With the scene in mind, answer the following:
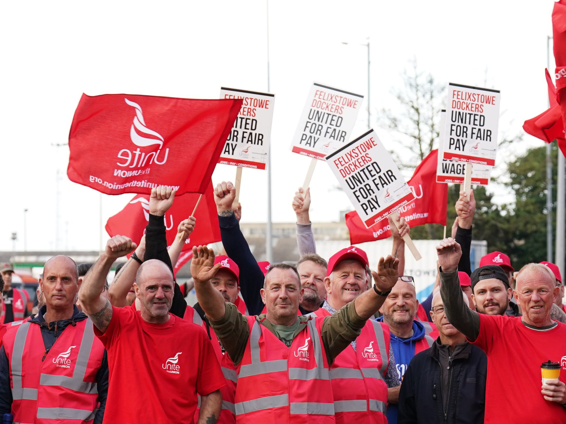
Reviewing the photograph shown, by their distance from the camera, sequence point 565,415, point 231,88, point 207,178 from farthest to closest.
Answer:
point 231,88
point 207,178
point 565,415

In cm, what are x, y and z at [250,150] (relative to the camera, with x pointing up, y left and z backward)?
(55, 29, -1115)

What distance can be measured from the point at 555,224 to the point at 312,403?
145 feet

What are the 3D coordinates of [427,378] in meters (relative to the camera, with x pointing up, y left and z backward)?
(-1.15, -0.99, -8.51)

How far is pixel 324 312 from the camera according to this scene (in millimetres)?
8613

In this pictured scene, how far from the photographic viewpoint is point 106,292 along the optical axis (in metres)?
8.00

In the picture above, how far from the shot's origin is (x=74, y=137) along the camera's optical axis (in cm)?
935

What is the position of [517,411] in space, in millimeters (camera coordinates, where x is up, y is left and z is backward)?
(-1293, -1517, -7977)

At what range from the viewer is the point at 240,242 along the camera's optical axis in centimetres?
908

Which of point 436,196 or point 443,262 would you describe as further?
point 436,196

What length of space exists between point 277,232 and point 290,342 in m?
70.6

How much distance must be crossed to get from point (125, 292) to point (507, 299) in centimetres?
267

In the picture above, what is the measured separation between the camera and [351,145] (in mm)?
11799

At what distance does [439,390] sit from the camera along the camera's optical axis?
8419mm

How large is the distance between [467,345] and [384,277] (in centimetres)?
115

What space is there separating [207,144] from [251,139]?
1790mm

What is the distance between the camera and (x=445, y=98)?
11.9 m

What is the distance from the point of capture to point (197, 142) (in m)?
9.42

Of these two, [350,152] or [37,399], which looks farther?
[350,152]

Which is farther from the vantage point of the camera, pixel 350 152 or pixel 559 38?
pixel 350 152

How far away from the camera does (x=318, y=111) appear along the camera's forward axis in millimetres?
12471

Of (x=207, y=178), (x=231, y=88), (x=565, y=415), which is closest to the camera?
(x=565, y=415)

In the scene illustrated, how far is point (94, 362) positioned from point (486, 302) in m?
2.68
